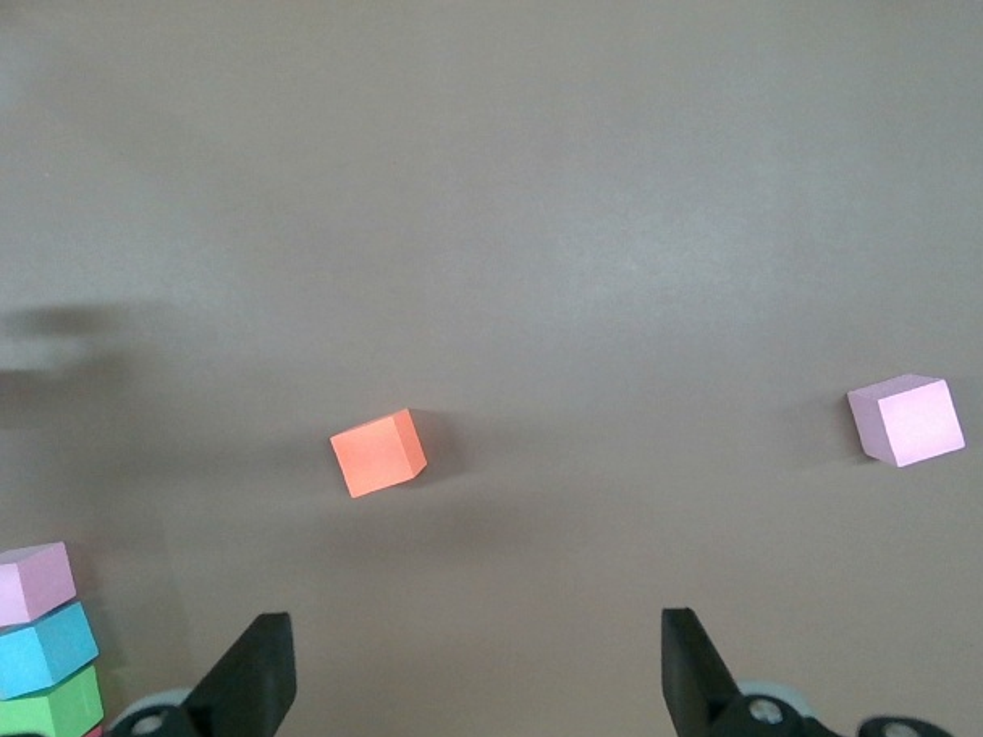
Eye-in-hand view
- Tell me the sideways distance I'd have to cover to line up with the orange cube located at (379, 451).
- Left 11.3cm
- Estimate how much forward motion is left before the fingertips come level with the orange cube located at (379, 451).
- 39.5cm
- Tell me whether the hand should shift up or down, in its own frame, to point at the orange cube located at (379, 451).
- Down
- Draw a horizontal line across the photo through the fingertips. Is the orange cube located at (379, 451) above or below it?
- Above
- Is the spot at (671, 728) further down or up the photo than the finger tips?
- Down
